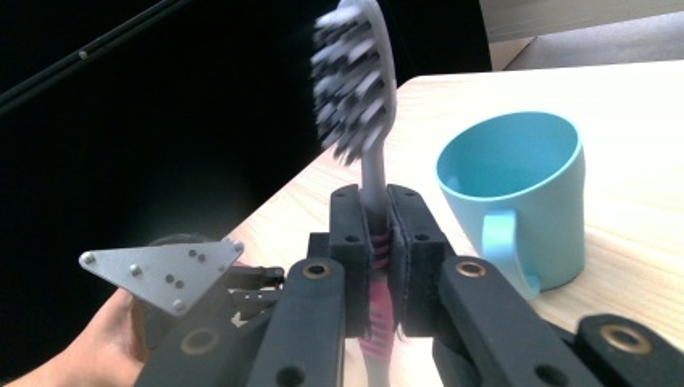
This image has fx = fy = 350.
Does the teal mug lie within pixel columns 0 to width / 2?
no
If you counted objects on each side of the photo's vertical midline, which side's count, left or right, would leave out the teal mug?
left
